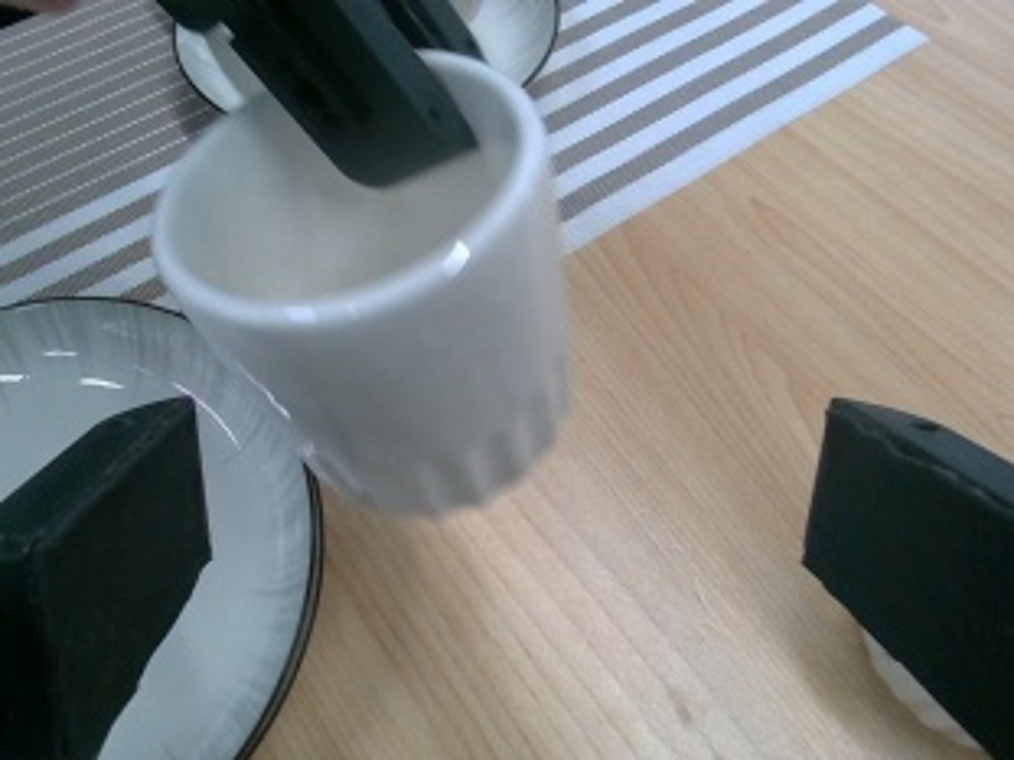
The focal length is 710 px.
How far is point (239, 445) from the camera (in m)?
0.235
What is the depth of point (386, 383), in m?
0.101
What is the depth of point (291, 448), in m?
0.216
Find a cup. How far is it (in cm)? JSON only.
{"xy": [389, 308], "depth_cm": 9.2}
